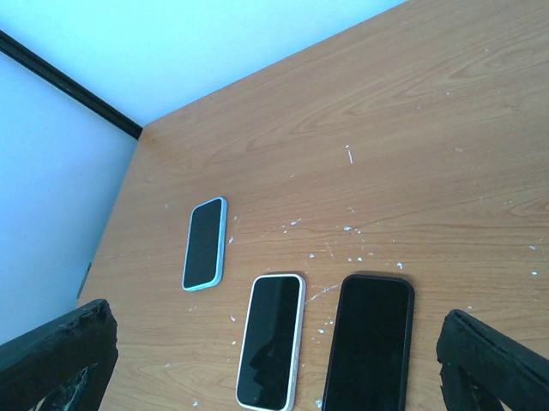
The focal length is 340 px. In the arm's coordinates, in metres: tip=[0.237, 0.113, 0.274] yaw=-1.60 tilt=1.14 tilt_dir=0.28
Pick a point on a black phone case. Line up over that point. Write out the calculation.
Black phone case: at (369, 274)
Where the gripper would land: (456, 381)
Error right in the picture ≈ -0.061 m
Error up in the picture ≈ 0.107 m
Picture right, in the arm's axes = (cos(yaw), sin(yaw)) = (cos(-1.60), sin(-1.60)) = (-0.029, -1.000)
Picture up, in the arm's axes = (-sin(yaw), cos(yaw)) = (1.000, -0.029)
Move = error right * picture right + error up * picture up = -0.061 * (-0.029, -1.000) + 0.107 * (1.000, -0.029) = (0.109, 0.058) m
Target = tip + move = (0.237, 0.113) + (0.109, 0.058) = (0.346, 0.171) m
Length of the move = sqrt(0.109^2 + 0.058^2) = 0.123 m
Lined up already (within 0.02 m)? 0.123 >= 0.02, so no
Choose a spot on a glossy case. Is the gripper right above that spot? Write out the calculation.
Glossy case: at (218, 276)
Where the gripper would land: (456, 381)
Error right in the picture ≈ -0.281 m
Error up in the picture ≈ 0.148 m
Picture right, in the arm's axes = (cos(yaw), sin(yaw)) = (cos(-1.60), sin(-1.60)) = (-0.029, -1.000)
Picture up, in the arm's axes = (-sin(yaw), cos(yaw)) = (1.000, -0.029)
Move = error right * picture right + error up * picture up = -0.281 * (-0.029, -1.000) + 0.148 * (1.000, -0.029) = (0.156, 0.277) m
Target = tip + move = (0.237, 0.113) + (0.156, 0.277) = (0.393, 0.390) m
Length of the move = sqrt(0.156^2 + 0.277^2) = 0.318 m
Lined up (within 0.02 m)? 0.318 >= 0.02, so no
